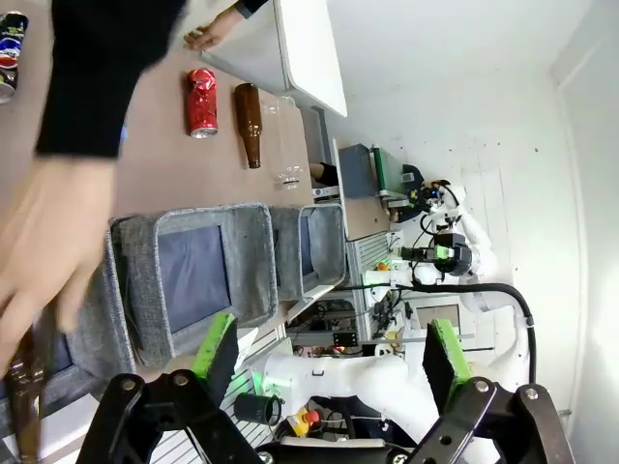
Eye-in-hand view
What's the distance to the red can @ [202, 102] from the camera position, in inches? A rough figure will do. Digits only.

23

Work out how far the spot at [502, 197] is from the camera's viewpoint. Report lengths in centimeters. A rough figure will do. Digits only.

308

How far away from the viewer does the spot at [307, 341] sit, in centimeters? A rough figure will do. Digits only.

221

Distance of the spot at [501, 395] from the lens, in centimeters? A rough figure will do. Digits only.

9

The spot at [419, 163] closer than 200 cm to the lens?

no

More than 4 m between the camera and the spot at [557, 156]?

no

